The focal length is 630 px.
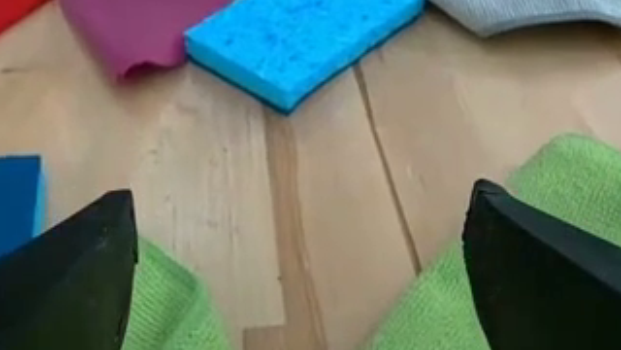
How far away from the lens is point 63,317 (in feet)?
0.238

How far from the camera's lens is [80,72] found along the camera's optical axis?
11.44 inches

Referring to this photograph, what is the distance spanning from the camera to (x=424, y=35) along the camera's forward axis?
31.1cm

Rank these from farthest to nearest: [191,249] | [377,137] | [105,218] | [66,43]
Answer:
1. [66,43]
2. [377,137]
3. [191,249]
4. [105,218]

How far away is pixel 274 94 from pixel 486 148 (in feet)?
0.294

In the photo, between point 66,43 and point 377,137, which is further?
point 66,43

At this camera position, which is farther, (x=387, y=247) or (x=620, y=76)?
(x=620, y=76)

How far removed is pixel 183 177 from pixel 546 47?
0.184 metres

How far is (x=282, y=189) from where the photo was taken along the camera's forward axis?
24.7 cm

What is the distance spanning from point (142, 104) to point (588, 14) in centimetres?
20.9

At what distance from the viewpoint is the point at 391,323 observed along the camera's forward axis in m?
0.195

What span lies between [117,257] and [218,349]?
91mm

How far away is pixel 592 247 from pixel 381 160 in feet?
0.570

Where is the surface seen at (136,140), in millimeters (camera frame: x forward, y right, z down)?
(262, -74, -15)

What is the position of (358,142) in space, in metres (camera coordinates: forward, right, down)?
(0.263, 0.019, -0.014)

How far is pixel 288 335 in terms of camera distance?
20.5 centimetres

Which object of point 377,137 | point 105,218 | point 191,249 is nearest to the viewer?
point 105,218

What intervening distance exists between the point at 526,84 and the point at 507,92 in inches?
0.42

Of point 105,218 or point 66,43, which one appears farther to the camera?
point 66,43

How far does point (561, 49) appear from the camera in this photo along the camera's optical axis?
12.11 inches

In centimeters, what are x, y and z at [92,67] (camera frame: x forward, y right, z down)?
(29.4, -10.6, -5.2)

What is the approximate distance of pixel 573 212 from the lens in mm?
221

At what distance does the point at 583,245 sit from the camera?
85 millimetres
